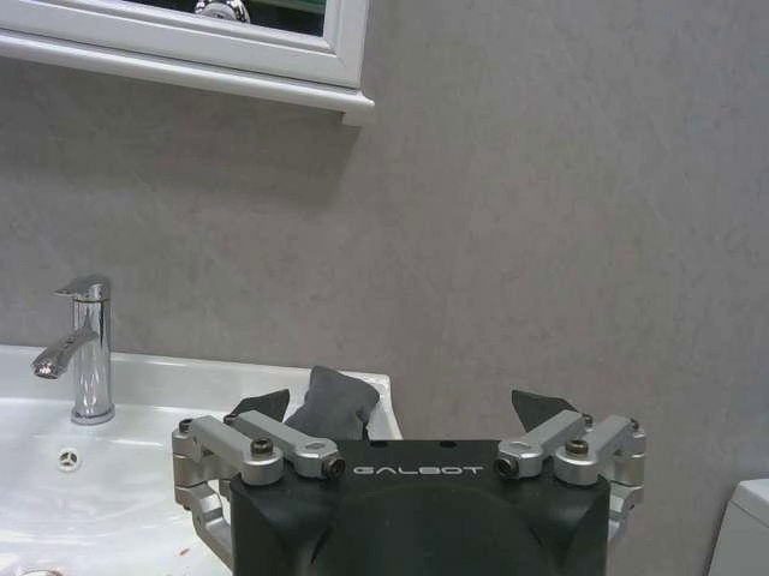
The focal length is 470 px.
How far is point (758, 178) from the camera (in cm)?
68.5
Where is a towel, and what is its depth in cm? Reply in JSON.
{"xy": [327, 402], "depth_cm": 56.2}
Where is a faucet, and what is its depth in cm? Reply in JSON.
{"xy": [83, 361], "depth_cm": 55.7}
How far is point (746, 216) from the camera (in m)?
0.695
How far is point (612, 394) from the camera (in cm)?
73.3
